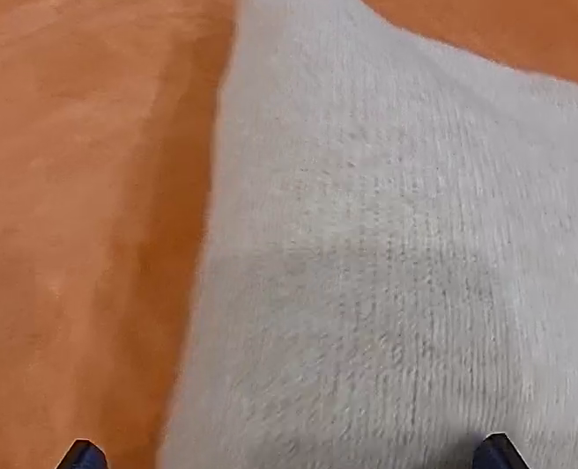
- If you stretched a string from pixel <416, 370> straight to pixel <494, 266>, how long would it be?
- 4.1 centimetres
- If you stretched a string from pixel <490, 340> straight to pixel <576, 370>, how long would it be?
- 3.2 centimetres
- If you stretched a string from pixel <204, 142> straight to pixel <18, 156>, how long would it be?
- 8.0 centimetres
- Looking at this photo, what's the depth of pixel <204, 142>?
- 22.9 centimetres
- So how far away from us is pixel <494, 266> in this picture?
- 14.1 centimetres
